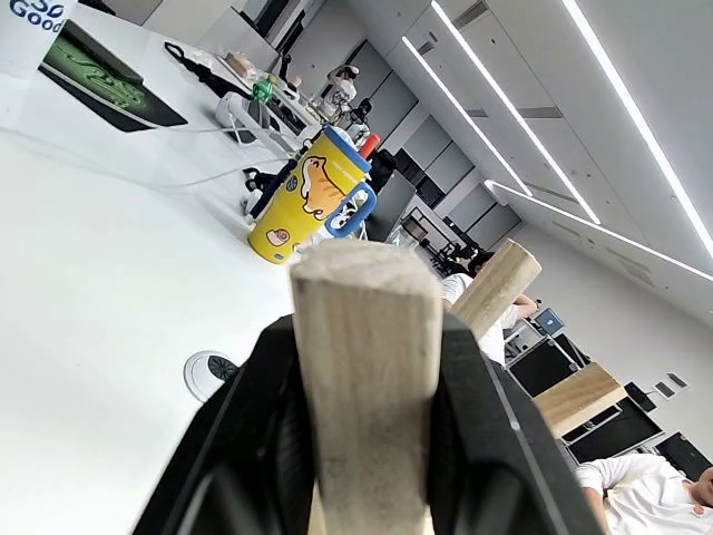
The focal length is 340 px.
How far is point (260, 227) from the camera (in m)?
0.498
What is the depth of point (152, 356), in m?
0.252
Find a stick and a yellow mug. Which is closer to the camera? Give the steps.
Stick: at (368, 298), depth ≈ 5.6 cm
Yellow mug: at (325, 178), depth ≈ 45.7 cm
Compare the depths: 5.6 < 45.7
Answer: stick
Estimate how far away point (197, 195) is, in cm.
49.6
